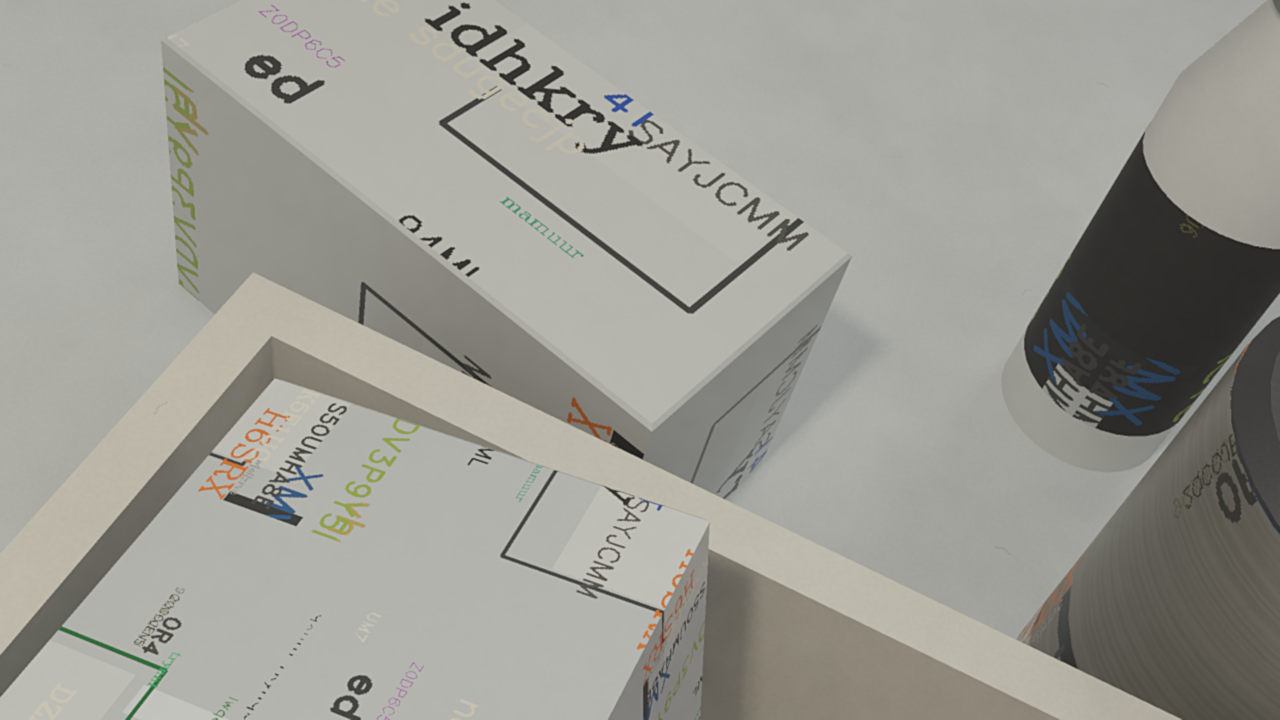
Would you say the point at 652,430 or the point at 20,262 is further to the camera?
the point at 20,262

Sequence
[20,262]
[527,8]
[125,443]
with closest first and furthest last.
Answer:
[125,443], [20,262], [527,8]

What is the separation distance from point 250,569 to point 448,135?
119 millimetres

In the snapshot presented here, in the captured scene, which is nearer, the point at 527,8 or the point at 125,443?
the point at 125,443

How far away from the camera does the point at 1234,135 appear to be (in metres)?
0.292

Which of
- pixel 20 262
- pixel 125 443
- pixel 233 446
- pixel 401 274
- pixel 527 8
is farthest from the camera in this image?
pixel 527 8

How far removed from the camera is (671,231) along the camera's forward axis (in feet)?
0.935

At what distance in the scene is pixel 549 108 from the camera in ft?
0.984

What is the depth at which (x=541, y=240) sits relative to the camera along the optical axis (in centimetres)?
27.7

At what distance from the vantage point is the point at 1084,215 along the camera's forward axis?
42.3 cm

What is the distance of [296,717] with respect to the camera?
0.178m

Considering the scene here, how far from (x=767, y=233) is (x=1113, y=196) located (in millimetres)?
87

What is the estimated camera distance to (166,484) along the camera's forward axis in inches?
9.30

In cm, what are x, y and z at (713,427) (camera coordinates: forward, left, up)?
(28.8, -1.4, -1.3)

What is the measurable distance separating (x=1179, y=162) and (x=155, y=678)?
220 millimetres

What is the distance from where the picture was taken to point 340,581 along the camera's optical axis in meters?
0.193

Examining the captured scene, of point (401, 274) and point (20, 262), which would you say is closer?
point (401, 274)

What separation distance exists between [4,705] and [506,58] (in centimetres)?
17.0

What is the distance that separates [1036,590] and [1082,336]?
5.8cm

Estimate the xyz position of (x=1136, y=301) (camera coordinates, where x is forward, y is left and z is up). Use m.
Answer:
(0.325, -0.107, 0.013)

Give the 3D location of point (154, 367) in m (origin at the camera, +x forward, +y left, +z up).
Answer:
(0.333, 0.107, -0.002)

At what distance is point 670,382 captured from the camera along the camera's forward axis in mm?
262

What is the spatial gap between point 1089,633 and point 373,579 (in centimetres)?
14.4
